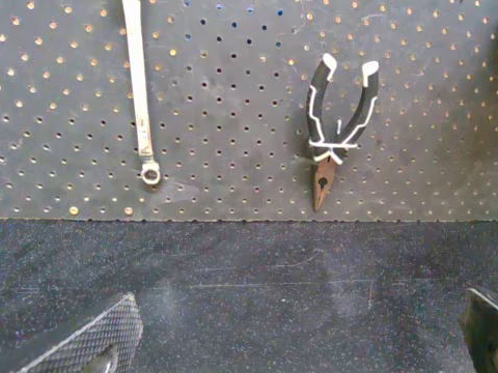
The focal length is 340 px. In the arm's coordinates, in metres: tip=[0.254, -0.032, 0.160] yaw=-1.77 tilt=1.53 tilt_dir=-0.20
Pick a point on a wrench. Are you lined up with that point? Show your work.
Wrench: at (138, 93)
Going straight down, the gripper lands: below the image
Error right in the image ≈ -0.151 m
Error up in the image ≈ 0.221 m
Image right, in the arm's axes = (cos(yaw), sin(yaw)) = (cos(-1.77), sin(-1.77)) = (-0.198, -0.980)
Image up, in the arm's axes = (-sin(yaw), cos(yaw)) = (0.980, -0.198)
Move = error right × image right + error up × image up = -0.151 × (-0.198, -0.980) + 0.221 × (0.980, -0.198) = (0.246, 0.104) m
New position = tip + move = (0.254, -0.032) + (0.246, 0.104) = (0.500, 0.072) m
Distance to move = √(0.246² + 0.104²) = 0.267 m
Lined up (within 0.02 m)? 0.267 ≥ 0.02, so no
